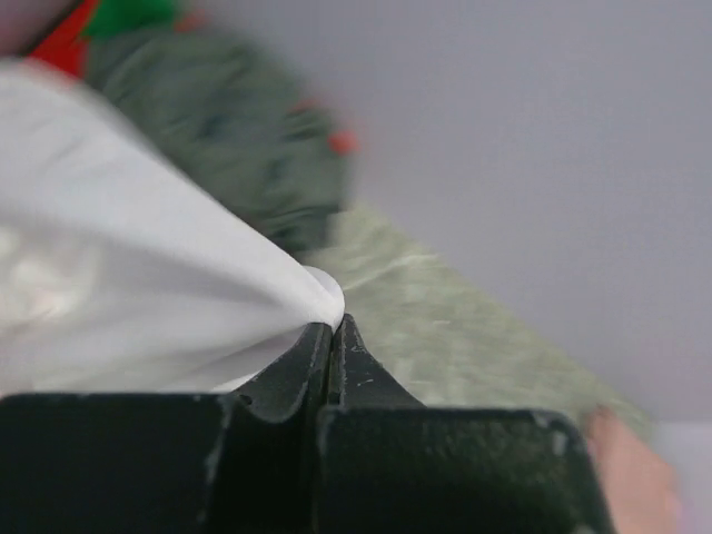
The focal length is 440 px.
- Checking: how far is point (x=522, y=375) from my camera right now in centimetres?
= 70.9
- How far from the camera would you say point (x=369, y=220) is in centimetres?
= 60.7
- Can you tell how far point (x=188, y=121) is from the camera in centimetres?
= 38.1
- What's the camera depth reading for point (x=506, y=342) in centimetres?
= 70.6
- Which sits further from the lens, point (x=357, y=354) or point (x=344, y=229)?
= point (x=344, y=229)
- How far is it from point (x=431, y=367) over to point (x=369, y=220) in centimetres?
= 22.3
